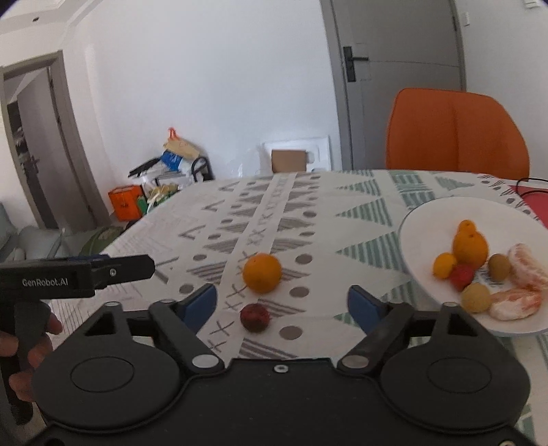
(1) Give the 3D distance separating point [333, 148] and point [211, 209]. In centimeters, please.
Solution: about 135.7 centimeters
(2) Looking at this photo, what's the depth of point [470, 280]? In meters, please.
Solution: about 0.174 meters
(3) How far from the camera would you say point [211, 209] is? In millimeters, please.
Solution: about 429 millimeters
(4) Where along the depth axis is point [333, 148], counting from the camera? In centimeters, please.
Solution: about 160.9 centimeters
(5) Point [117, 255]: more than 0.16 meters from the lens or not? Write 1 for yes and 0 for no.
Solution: 1
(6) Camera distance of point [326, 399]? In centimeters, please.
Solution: about 4.4 centimeters
